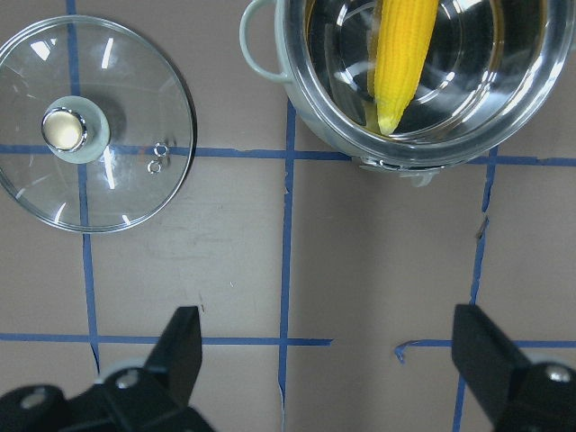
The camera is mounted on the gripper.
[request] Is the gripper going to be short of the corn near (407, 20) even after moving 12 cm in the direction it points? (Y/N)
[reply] Y.
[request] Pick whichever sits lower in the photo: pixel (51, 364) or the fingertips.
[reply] Pixel (51, 364).
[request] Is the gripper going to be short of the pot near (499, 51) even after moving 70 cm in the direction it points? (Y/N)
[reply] N.
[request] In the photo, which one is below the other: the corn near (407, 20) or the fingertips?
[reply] The fingertips.
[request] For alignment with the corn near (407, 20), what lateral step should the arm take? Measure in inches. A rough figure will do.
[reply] 3 in right.
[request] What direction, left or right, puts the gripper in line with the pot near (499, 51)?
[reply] Right.
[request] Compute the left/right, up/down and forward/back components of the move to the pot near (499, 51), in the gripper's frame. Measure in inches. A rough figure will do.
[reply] 7 in right, 6 in up, 11 in forward.
